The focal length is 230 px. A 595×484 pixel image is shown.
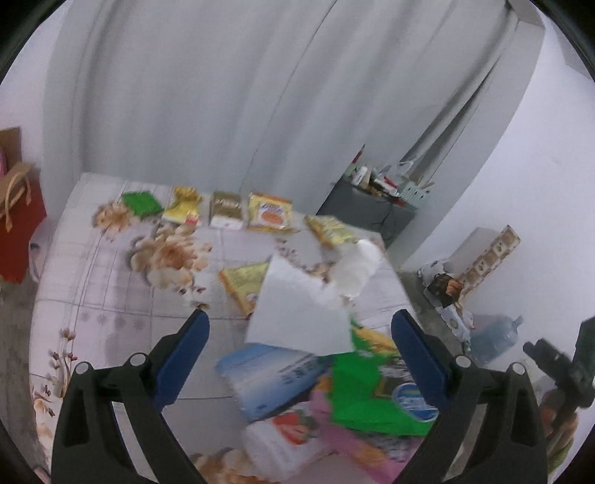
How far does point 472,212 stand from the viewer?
1.25 metres

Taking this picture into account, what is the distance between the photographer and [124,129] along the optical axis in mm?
617

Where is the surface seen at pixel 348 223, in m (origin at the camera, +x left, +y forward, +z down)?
(-0.267, 1.158, -0.135)

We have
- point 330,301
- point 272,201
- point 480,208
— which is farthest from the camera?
point 480,208

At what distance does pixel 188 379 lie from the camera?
0.19m

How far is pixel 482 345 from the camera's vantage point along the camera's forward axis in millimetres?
1104

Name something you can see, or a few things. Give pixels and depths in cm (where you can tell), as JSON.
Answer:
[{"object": "crumpled white tissue", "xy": [357, 268], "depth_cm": 36.4}, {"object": "table", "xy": [93, 290]}, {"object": "pink wrapper", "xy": [357, 443]}, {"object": "green wrapper", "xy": [364, 395], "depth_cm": 17.3}, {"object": "yellow wrapper", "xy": [245, 283], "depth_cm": 30.7}, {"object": "blue-and-white carton", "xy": [272, 376], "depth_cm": 20.7}]

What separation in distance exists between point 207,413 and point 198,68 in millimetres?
955

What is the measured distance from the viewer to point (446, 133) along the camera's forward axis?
115.1cm

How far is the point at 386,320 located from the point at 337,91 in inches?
34.76

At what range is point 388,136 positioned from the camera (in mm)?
1140

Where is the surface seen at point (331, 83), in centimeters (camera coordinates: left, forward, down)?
(-14.3, 74.8, -67.7)

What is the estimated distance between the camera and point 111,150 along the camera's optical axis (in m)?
0.64

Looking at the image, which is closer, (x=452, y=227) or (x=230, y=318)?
(x=230, y=318)

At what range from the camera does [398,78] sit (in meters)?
0.76

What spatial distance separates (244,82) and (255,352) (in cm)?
88.5

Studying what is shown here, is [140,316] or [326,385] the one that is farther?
[140,316]

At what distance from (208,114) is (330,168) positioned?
0.62 metres
